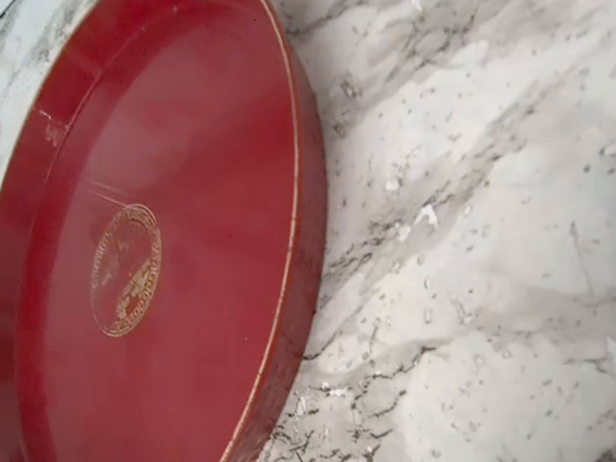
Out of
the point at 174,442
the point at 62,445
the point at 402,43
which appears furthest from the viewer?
the point at 62,445

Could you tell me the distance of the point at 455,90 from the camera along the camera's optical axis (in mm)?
212

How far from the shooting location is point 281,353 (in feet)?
0.68

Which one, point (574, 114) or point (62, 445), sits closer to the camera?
point (574, 114)

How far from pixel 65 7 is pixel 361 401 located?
403mm

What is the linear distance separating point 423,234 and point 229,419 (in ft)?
0.35

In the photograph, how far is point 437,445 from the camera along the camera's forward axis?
0.18 metres

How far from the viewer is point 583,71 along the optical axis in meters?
0.18

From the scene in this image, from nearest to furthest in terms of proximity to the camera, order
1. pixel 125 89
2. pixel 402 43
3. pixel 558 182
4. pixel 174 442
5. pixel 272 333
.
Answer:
pixel 558 182 → pixel 272 333 → pixel 402 43 → pixel 174 442 → pixel 125 89

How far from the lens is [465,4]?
0.721ft

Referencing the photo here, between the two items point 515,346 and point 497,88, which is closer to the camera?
point 515,346

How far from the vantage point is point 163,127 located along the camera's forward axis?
12.92 inches

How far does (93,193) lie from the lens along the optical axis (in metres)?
0.37

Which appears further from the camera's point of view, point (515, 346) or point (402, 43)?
point (402, 43)

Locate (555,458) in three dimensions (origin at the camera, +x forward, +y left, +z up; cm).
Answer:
(15.6, -6.8, -5.9)

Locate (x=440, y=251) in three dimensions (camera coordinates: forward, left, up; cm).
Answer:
(19.8, -4.4, -0.8)

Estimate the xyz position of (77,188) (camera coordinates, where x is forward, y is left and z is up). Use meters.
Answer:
(0.382, 0.151, 0.024)

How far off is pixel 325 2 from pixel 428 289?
0.13 m

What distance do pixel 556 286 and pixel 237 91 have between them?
0.17 metres

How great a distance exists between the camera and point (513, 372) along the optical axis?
0.559ft

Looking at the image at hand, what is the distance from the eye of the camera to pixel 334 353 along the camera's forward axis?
215 millimetres

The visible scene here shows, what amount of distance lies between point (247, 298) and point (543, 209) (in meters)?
0.12

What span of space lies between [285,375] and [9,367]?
0.863 feet
